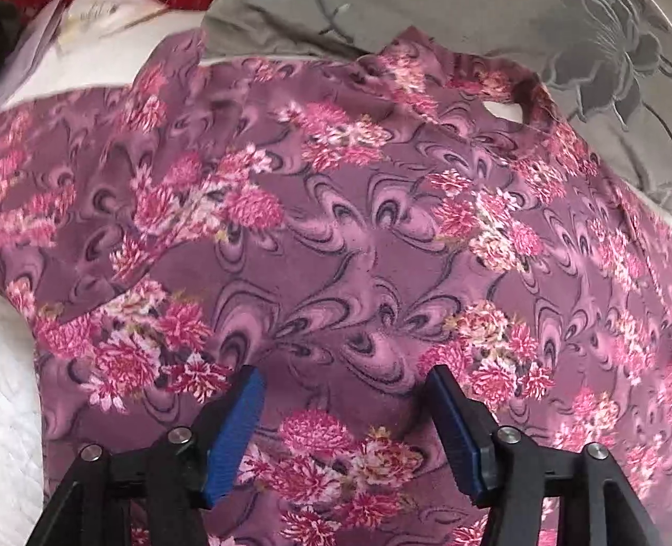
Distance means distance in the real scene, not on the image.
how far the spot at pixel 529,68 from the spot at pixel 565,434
approx. 258 mm
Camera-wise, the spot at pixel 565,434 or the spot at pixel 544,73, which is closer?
the spot at pixel 565,434
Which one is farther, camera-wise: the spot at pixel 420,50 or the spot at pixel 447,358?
the spot at pixel 420,50
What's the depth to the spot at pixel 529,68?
approx. 188 mm
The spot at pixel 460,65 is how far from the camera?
approx. 188 mm
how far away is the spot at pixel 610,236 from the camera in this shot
approx. 169 mm
